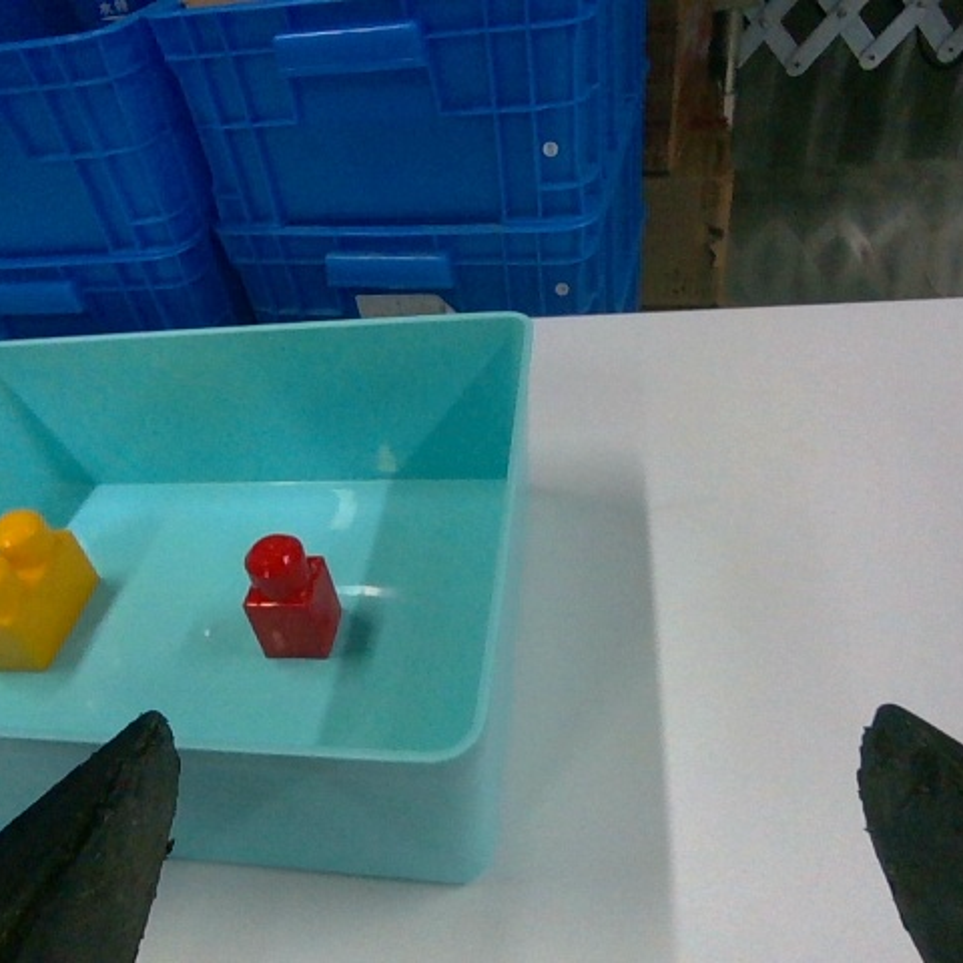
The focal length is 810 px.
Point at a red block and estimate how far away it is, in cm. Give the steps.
Pixel: (293, 602)
Endpoints: (247, 595), (336, 595)
Span in pixels = 336 - 247 = 89 px
Physical span ~ 3.9 cm
Depth = focal length * physical span / span in pixels = 810 * 3.9 / 89 = 35.5 cm
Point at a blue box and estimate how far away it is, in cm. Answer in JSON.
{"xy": [9, 299], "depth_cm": 71.9}
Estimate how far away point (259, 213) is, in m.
0.675
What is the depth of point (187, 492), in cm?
46.3
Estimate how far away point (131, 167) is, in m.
0.626
